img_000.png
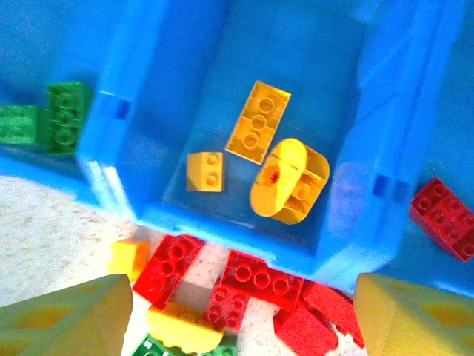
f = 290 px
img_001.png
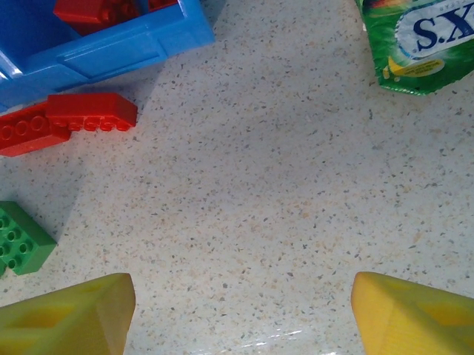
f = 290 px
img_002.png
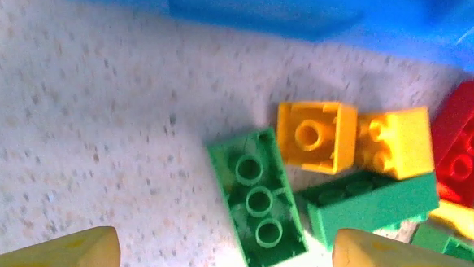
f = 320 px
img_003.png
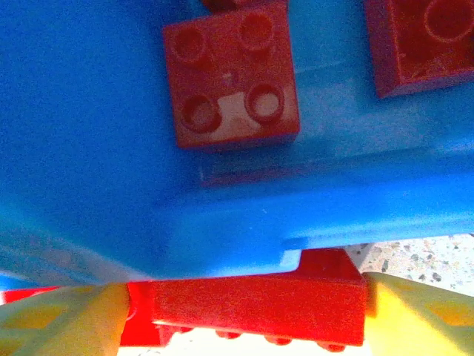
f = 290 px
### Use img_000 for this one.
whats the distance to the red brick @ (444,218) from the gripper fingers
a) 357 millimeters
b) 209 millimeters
b

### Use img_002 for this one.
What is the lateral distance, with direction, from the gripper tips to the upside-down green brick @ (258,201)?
15 millimeters to the right

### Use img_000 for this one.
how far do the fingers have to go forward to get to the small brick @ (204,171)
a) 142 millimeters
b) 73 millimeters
a

